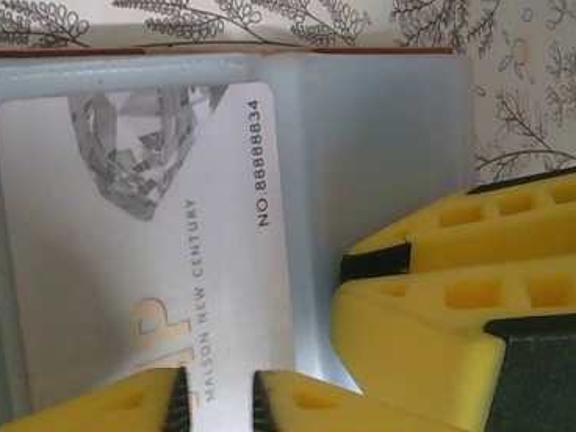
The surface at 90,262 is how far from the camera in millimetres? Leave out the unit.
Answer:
100
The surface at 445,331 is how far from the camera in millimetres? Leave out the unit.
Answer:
103
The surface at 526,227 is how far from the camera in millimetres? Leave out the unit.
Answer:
133
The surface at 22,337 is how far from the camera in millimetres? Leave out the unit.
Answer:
94
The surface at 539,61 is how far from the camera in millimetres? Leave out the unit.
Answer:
219
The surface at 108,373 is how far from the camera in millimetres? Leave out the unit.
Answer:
104
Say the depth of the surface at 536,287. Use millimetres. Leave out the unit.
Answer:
112
